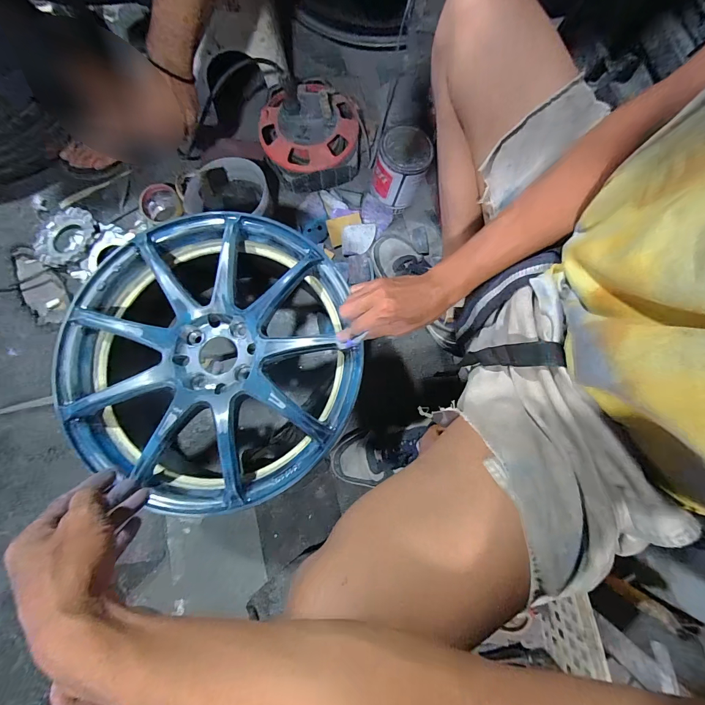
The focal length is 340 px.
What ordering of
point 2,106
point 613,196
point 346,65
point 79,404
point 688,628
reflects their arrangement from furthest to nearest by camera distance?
point 346,65 > point 2,106 > point 688,628 > point 79,404 > point 613,196

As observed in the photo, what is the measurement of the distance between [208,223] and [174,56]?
0.22 metres

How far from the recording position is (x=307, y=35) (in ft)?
2.67

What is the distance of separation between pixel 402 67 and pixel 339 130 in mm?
164

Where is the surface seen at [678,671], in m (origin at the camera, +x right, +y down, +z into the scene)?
(0.342, 0.334, 0.360)

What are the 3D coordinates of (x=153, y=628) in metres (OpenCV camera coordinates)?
(-0.116, 0.161, 0.201)

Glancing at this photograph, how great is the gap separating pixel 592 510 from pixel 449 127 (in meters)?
0.48

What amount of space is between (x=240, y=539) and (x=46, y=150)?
0.88 metres

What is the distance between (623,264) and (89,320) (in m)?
0.63

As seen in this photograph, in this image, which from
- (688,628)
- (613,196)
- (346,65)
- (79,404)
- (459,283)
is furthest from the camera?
(346,65)

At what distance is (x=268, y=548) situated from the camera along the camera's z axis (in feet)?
2.04

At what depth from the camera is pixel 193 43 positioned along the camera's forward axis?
1.567 ft

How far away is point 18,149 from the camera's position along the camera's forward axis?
0.69 metres

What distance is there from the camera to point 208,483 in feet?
1.61

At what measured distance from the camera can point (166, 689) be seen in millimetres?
175

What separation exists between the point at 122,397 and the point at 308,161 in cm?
54.1

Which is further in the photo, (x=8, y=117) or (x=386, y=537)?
(x=8, y=117)

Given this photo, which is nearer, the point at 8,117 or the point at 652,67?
the point at 652,67

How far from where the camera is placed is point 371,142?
76.5 centimetres

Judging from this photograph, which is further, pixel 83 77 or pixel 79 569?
pixel 83 77

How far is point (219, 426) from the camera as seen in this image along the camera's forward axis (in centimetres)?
46.8

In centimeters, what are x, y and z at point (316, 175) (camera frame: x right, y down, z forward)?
(-7.4, -35.9, 69.8)

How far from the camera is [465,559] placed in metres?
0.24
